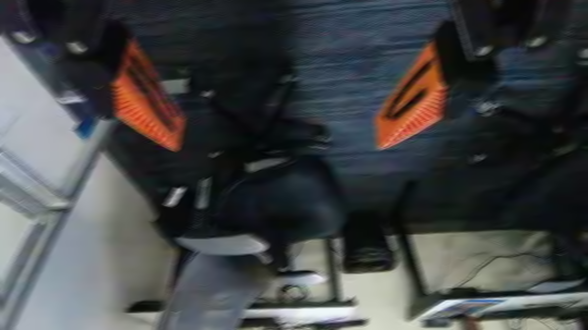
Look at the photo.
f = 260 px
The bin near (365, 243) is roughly 0.33 meters across.
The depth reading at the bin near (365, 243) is 1.85 meters.
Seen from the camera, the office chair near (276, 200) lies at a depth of 0.91 meters.
